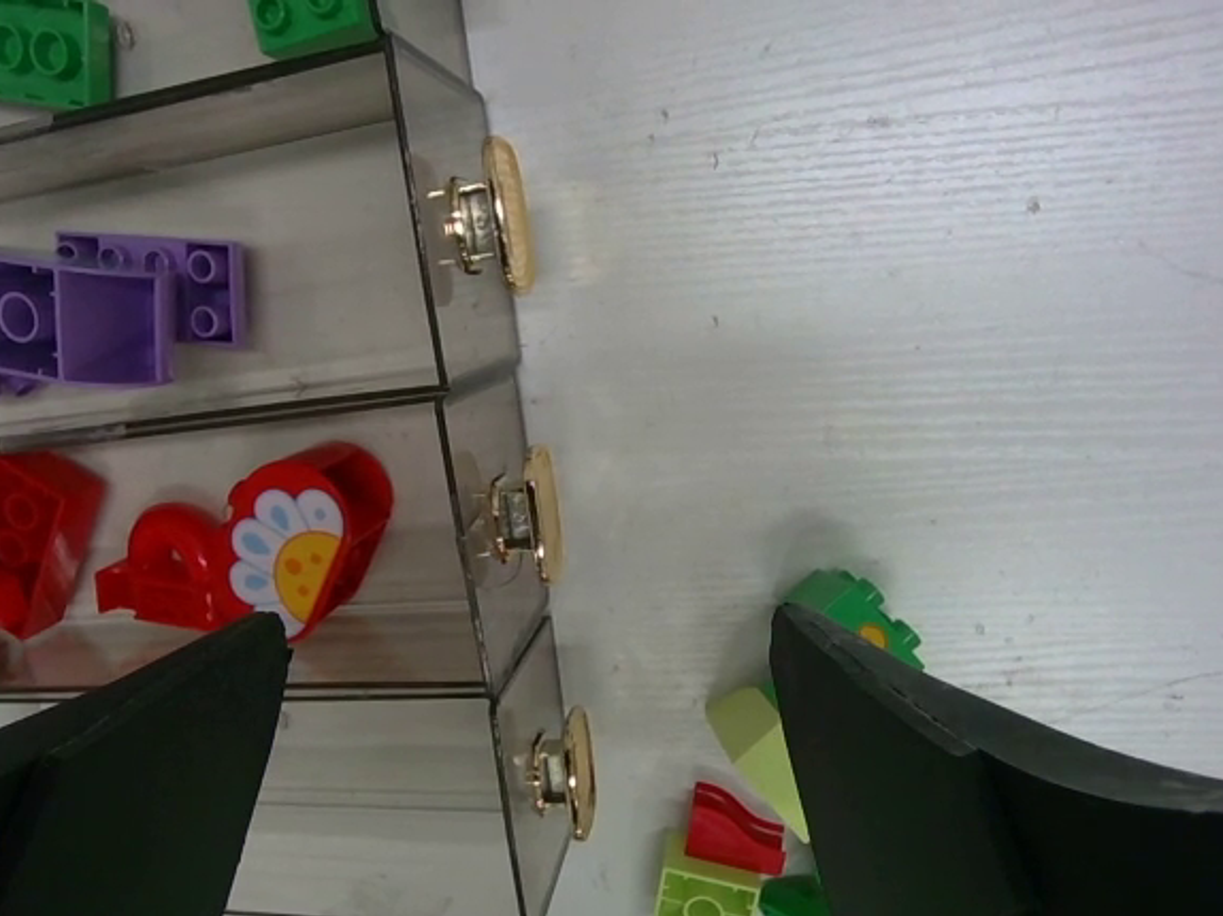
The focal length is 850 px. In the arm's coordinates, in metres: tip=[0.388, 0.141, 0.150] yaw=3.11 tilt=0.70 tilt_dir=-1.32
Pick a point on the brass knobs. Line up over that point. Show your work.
Brass knobs: at (520, 510)
Spot straight below the gripper: (629, 500)
Gap right in the picture ≈ -0.024 m
Gap up in the picture ≈ 0.003 m
Picture right, in the arm's axes = (cos(yaw), sin(yaw)) = (cos(3.11), sin(3.11)) = (-1.000, 0.032)
Picture up, in the arm's axes = (-sin(yaw), cos(yaw)) = (-0.032, -1.000)
Move = gap right · picture right + gap up · picture up = -0.024 · (-1.000, 0.032) + 0.003 · (-0.032, -1.000) = (0.024, -0.004) m
New position = tip + move = (0.388, 0.141) + (0.024, -0.004) = (0.412, 0.137) m
Length of the move = √(0.024² + (-0.004)²) = 0.024 m
Already lined up (within 0.02 m)? 0.024 ≥ 0.02, so no
